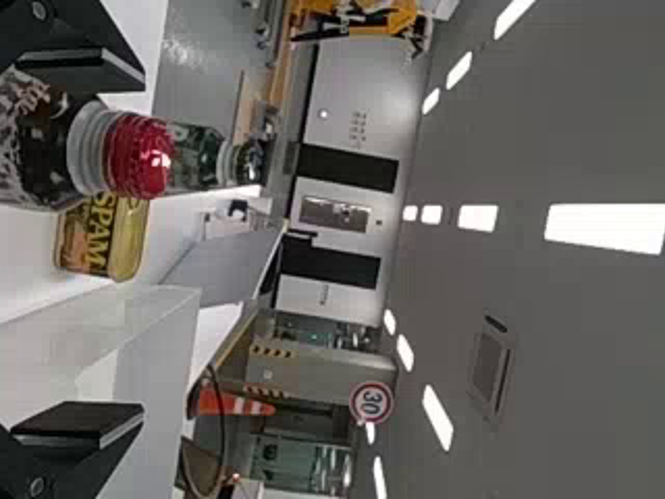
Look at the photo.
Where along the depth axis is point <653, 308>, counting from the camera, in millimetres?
1882 millimetres
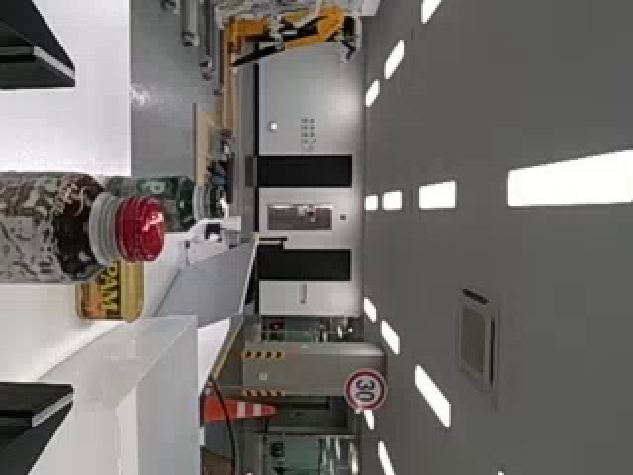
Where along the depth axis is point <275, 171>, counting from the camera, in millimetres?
6686 millimetres
